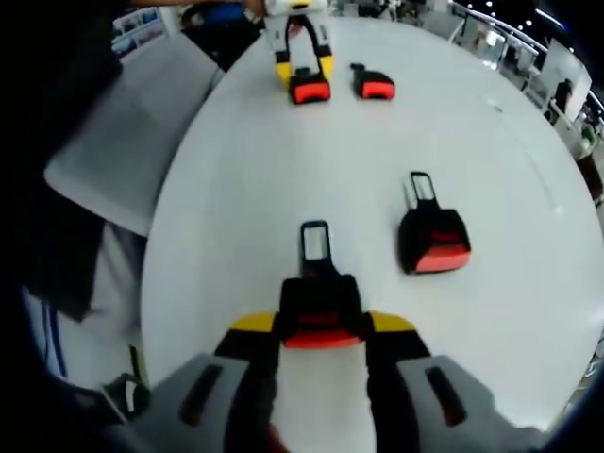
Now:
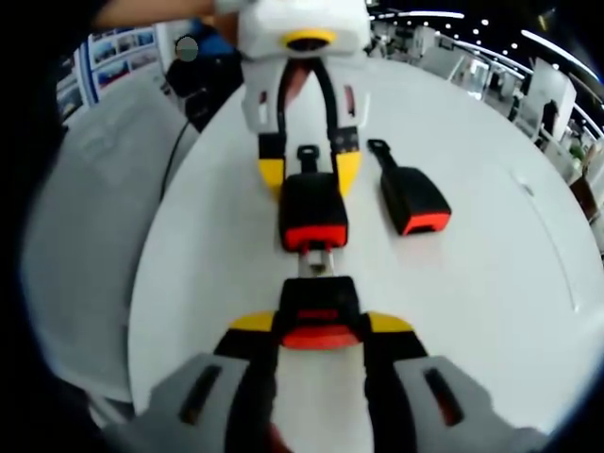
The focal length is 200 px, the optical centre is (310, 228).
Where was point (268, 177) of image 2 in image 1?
[282, 74]
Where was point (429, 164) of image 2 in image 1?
[398, 78]
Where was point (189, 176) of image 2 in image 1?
[222, 92]
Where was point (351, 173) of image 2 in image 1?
[331, 69]
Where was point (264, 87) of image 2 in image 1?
[277, 30]
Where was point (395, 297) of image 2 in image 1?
[360, 125]
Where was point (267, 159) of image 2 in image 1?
[281, 62]
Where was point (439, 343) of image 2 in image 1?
[396, 151]
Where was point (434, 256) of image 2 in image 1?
[391, 113]
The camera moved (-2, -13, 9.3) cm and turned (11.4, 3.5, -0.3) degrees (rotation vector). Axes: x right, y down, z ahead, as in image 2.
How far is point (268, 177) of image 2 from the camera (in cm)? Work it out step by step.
Same point in image 1: (282, 74)
Lens distortion: too large to triangulate
Depth ~ 16.6 cm
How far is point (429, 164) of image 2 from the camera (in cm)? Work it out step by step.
Same point in image 1: (398, 78)
Lens distortion: too large to triangulate
Depth ~ 23.2 cm
